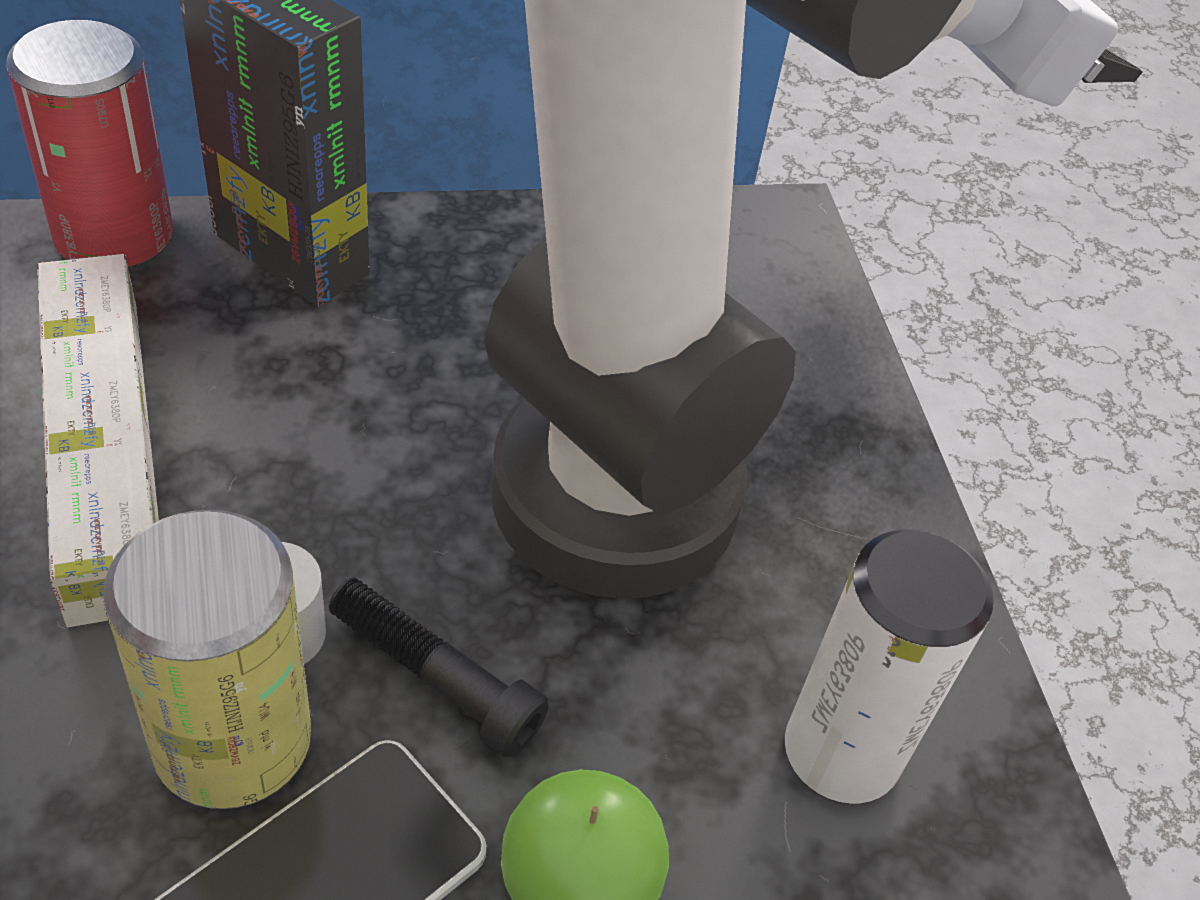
### Depth check: which is nearer the camera, the box seen at [283, 136] or the bolt seen at [444, 668]?
The bolt

### Depth reading at the can seen at [92, 140]? Give it in centimeters. A rough figure will do.
~68 cm

### Looking at this photo, what's the depth of the point at [126, 704]? Give it in centimeters. A rough figure will do.
~58 cm

### Give me the depth of the point at [486, 787]. Give it in centimeters. A rough figure will do.
~57 cm

### Identify whichever of the point at [1148, 818] and the point at [540, 325] lies farther from the camera.
The point at [1148, 818]

